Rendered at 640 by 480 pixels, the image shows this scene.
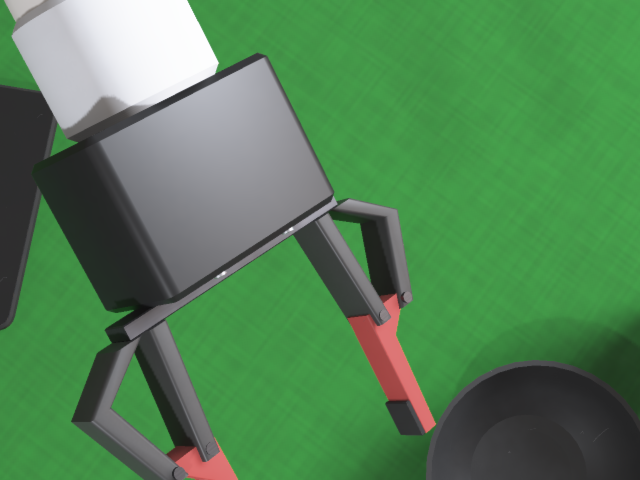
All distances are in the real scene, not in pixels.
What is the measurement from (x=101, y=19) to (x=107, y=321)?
0.32 m

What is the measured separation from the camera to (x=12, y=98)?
0.66 metres

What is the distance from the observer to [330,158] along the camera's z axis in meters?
0.67

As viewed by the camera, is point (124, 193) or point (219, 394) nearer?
point (124, 193)

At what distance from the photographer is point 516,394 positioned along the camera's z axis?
2.054 feet

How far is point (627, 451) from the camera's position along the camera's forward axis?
2.003 feet

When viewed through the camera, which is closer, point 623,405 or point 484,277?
point 623,405

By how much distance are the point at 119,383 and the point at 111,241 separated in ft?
0.16

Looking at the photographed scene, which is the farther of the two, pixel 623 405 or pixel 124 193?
pixel 623 405

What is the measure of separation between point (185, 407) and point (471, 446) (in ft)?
0.96

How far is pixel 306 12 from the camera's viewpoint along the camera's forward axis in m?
0.68

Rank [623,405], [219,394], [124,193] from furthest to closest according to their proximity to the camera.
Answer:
1. [219,394]
2. [623,405]
3. [124,193]

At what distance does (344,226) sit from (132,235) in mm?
311

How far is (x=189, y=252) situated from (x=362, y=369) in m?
0.29

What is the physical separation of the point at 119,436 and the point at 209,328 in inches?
11.28

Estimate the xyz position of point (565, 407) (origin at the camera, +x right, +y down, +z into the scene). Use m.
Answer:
(0.143, 0.097, 0.627)

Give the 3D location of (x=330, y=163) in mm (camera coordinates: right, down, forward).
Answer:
(6, -47, 665)

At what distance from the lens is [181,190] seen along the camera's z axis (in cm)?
36.6

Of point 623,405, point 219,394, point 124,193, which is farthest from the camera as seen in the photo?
point 219,394

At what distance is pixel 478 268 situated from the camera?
0.65 m

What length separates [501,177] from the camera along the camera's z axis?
663mm

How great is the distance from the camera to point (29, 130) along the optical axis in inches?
25.94

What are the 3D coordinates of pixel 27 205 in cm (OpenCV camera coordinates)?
(-17.7, -2.1, 65.1)
